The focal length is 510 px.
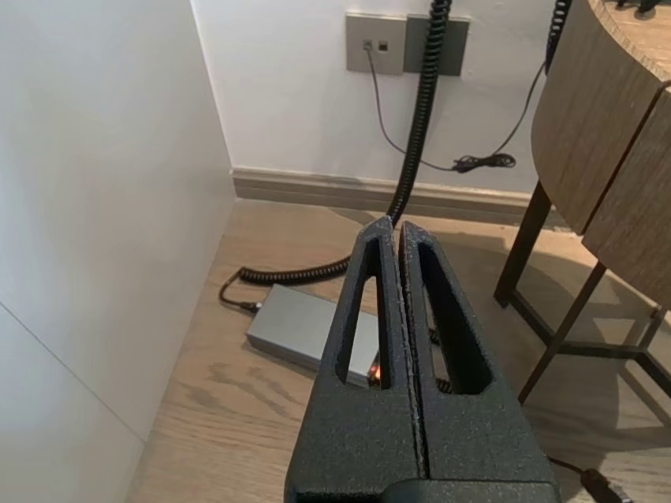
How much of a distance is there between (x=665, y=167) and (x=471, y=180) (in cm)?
83.2

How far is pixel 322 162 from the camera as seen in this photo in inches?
46.06

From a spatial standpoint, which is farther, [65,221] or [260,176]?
[260,176]

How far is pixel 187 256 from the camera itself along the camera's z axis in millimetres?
995

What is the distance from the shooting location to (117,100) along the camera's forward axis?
0.71 m

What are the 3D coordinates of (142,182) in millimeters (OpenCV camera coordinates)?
(-295, -106, 798)

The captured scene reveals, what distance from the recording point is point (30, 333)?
58.1 centimetres

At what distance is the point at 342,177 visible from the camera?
120.0 centimetres

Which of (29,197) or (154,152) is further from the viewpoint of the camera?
(154,152)

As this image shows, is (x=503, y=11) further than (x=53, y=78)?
Yes

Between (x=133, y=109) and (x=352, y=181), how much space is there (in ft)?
1.81

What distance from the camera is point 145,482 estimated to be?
843 mm

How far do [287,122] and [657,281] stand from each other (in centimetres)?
83.2

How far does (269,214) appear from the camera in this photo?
1228mm

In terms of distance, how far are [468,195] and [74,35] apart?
34.24 inches

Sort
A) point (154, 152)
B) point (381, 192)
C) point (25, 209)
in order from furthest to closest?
point (381, 192) → point (154, 152) → point (25, 209)

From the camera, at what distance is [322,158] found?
3.811 ft

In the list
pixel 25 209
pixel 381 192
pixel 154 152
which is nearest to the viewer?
pixel 25 209

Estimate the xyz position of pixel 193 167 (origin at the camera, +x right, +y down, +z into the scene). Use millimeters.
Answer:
(-267, -159, 984)

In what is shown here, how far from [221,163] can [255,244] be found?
0.622 ft

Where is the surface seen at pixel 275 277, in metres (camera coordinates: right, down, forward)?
(-0.123, 0.054, 1.071)

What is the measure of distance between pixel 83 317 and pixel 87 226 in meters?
0.12

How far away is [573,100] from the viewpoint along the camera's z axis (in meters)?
0.42
